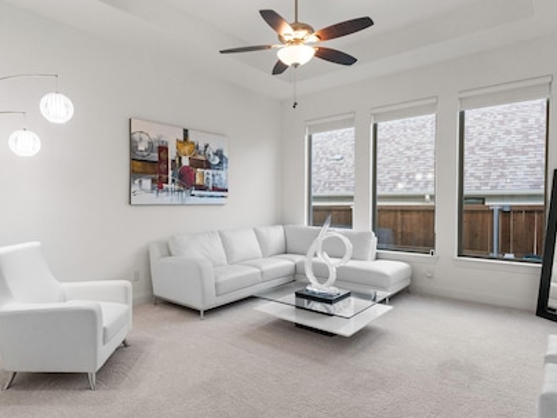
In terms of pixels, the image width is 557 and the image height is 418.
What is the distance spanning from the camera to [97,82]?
3.74 metres

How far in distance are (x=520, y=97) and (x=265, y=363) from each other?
402 centimetres

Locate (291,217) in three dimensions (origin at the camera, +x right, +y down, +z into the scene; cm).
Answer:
(18, 14, 626)

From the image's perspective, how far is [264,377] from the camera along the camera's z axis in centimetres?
257

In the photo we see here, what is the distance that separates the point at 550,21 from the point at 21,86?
509 cm

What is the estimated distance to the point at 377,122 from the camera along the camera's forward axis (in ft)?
17.8

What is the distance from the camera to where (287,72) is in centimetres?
536

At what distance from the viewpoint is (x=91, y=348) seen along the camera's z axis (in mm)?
2264

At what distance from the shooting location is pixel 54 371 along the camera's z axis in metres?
2.32

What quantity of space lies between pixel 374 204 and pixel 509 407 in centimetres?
336

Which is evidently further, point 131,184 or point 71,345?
point 131,184

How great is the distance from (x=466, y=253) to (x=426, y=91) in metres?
2.10

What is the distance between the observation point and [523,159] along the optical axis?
4471 millimetres

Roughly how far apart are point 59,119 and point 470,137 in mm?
4543

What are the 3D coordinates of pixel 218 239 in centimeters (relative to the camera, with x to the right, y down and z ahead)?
(-81, 40, 478)

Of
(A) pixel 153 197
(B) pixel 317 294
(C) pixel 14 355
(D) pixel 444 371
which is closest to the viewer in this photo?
(C) pixel 14 355

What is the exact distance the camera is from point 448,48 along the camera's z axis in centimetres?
444

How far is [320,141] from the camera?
608cm

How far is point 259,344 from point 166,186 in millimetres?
2297

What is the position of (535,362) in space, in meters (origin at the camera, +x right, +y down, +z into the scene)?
(1.91, 1.15, 3.00)

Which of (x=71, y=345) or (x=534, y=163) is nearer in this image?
(x=71, y=345)

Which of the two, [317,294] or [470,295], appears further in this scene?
[470,295]

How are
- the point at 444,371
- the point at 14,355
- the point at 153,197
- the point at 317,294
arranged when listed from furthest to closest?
the point at 153,197
the point at 317,294
the point at 444,371
the point at 14,355
